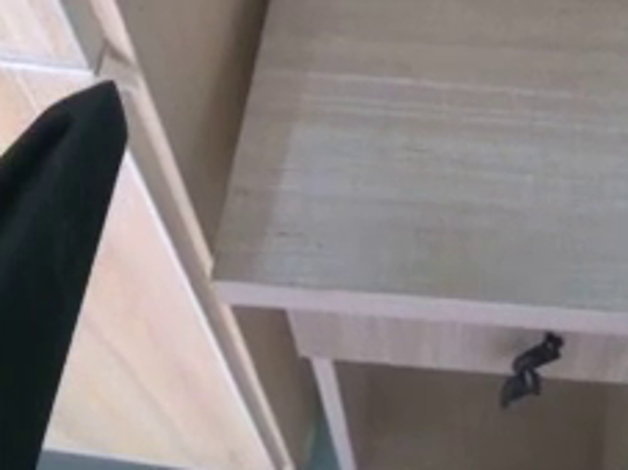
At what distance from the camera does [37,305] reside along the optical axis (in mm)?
105

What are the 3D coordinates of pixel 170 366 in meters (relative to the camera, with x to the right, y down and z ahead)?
(-0.100, 0.092, 0.671)

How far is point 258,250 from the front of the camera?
424mm

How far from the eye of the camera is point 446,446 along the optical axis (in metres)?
0.909

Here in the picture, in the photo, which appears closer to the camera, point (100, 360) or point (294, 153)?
point (294, 153)

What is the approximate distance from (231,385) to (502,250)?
32.7cm

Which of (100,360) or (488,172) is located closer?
(488,172)

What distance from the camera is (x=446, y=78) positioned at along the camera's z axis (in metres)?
0.458

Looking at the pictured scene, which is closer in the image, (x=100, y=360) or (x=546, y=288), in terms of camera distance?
(x=546, y=288)

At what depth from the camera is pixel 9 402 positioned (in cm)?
9.9

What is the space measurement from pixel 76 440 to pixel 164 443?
135mm

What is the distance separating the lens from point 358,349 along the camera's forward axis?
20.27 inches

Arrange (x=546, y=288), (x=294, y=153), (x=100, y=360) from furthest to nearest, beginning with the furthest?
(x=100, y=360), (x=294, y=153), (x=546, y=288)

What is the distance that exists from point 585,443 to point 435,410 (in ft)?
0.488

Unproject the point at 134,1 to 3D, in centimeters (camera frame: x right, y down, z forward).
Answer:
(-6.9, -9.0, 35.4)

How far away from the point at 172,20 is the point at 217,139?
0.319 feet

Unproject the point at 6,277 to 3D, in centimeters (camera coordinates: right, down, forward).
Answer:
(-3.1, 0.4, 9.7)

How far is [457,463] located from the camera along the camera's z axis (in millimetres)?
902

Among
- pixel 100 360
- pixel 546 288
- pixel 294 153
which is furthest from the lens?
pixel 100 360

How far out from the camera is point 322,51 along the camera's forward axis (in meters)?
0.472

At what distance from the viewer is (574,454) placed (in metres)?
0.896

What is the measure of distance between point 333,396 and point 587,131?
0.297 meters

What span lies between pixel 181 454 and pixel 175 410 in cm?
17.1
